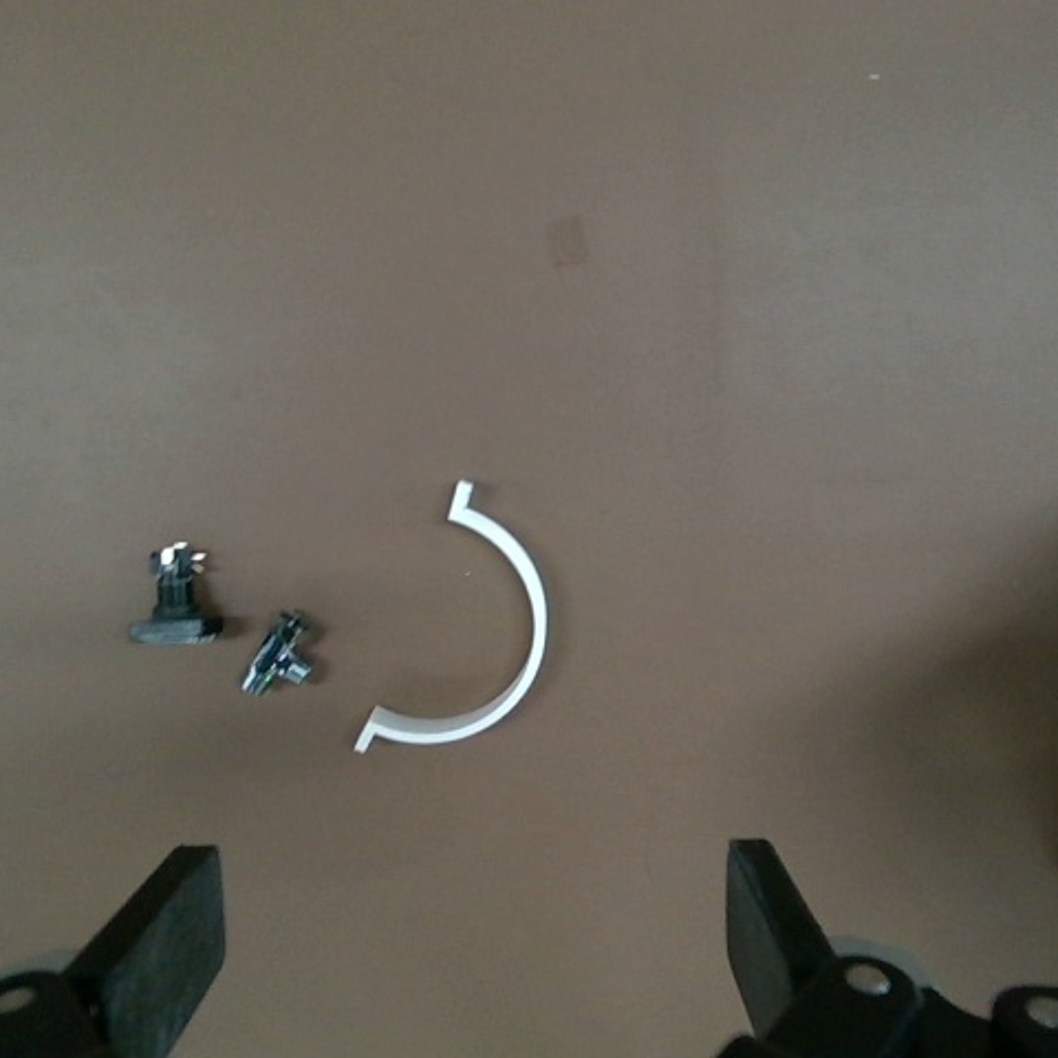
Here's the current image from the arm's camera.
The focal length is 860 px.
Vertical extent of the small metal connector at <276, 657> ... 0.6 inches
